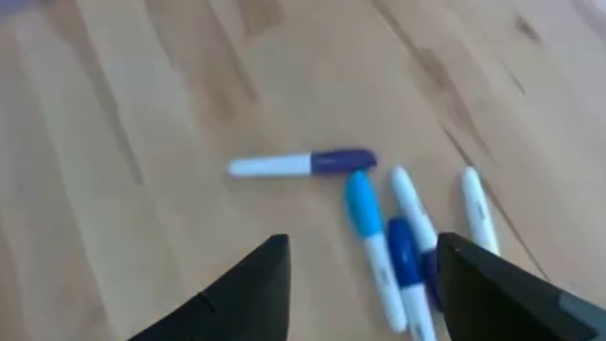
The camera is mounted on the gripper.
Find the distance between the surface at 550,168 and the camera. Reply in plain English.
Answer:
Roughly 254 millimetres from the viewpoint.
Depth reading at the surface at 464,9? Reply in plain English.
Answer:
Somewhere near 299 millimetres.
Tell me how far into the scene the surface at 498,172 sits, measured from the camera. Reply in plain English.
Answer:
Depth: 257 millimetres.
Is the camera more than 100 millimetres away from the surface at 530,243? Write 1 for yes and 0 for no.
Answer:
1
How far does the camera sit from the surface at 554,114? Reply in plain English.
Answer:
Depth: 264 millimetres.
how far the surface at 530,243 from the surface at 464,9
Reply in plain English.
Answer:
About 157 millimetres, straight-line.
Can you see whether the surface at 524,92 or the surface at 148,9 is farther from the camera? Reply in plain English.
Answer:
The surface at 148,9, by depth.
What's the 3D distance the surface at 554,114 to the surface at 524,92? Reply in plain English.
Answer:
22 millimetres or so.
